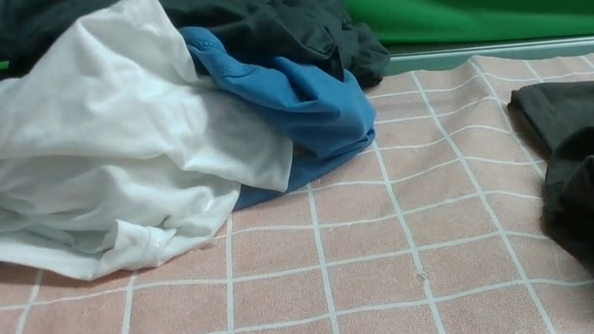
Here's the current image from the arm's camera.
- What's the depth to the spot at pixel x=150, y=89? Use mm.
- 423 mm.
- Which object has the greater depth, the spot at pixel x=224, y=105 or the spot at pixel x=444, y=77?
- The spot at pixel x=444, y=77.
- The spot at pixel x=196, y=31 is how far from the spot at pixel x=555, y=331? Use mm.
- 254 mm.
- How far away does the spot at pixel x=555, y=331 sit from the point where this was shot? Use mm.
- 336 mm.
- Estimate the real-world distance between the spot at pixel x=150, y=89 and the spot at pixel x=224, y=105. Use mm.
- 45 mm.
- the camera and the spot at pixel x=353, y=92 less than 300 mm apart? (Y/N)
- N.
